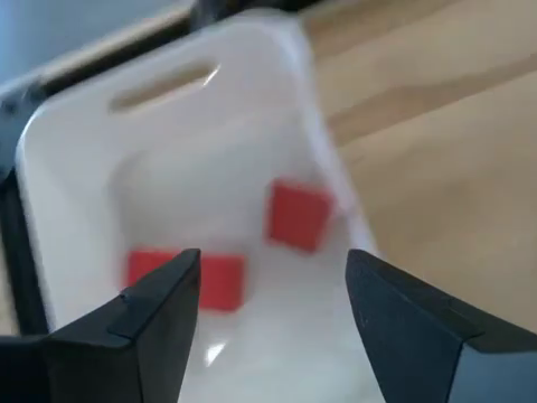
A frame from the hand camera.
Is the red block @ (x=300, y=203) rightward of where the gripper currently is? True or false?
True

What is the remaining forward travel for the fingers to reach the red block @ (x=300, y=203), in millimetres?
About 72 mm

